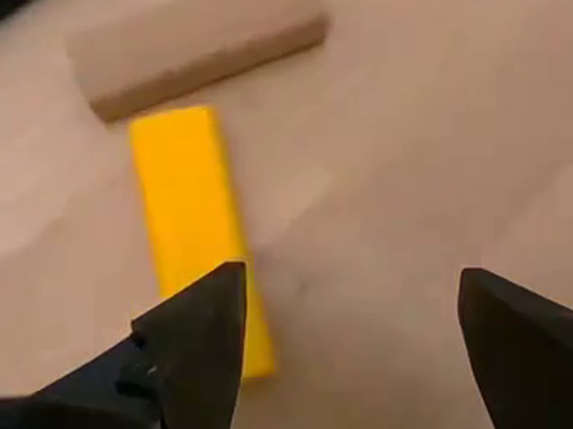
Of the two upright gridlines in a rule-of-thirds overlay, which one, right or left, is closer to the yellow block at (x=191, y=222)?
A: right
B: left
B
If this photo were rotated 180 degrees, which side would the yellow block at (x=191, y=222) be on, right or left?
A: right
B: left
A
